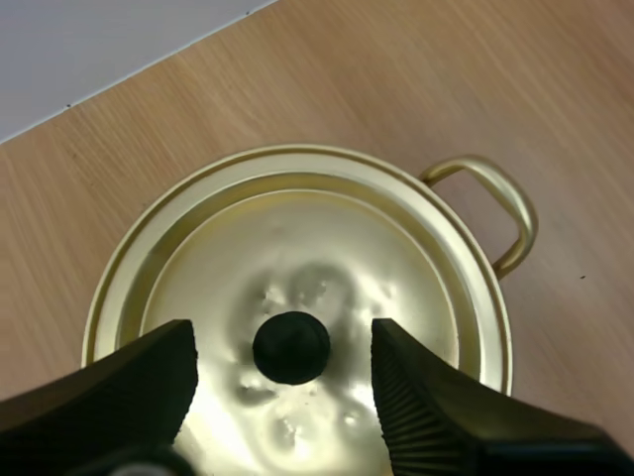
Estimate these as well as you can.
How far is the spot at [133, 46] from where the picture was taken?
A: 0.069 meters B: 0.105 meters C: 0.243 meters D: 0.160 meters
C
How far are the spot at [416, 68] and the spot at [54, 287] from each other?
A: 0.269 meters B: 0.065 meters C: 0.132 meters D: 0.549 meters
A
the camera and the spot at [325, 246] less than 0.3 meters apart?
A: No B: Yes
B
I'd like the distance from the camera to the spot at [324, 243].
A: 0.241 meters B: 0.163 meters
B
